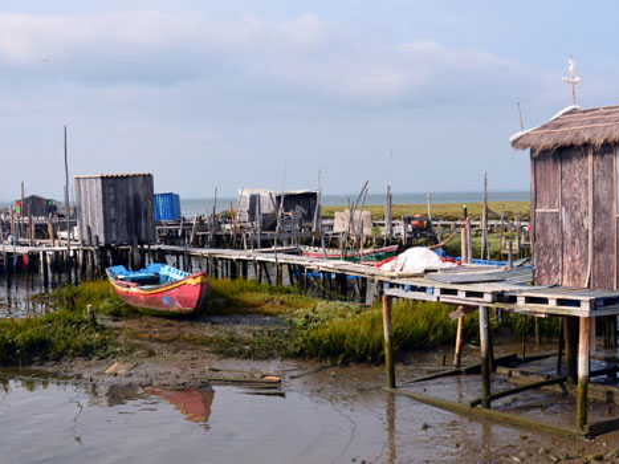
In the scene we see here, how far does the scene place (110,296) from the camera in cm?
2606

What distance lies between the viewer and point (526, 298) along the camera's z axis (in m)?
12.9

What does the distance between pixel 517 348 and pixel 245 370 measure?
640 cm

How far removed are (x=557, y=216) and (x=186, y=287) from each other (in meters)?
11.7

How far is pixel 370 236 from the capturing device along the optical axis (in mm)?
42186

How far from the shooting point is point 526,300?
12.9 m

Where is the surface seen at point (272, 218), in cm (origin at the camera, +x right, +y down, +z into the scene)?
(-202, -76, 4631)

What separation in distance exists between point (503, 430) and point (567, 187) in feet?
13.0

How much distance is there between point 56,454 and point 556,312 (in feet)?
25.3

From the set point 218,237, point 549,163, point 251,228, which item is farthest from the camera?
point 218,237

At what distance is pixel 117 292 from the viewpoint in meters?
25.3

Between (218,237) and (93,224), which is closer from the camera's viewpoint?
(93,224)

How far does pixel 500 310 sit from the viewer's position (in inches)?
815

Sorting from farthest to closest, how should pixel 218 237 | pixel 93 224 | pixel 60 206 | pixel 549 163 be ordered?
pixel 60 206, pixel 218 237, pixel 93 224, pixel 549 163

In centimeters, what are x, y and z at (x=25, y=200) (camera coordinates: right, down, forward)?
(-1890, -207, 5679)

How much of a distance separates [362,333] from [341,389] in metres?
2.30

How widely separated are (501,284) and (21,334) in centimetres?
1122

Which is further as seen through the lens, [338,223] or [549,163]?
[338,223]

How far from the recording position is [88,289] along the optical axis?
90.2 feet

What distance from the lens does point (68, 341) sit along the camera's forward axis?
19.6 metres

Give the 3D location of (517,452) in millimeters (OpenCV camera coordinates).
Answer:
(2891, 3066, 11756)

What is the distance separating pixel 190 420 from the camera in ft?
46.9

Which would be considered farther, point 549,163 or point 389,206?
point 389,206
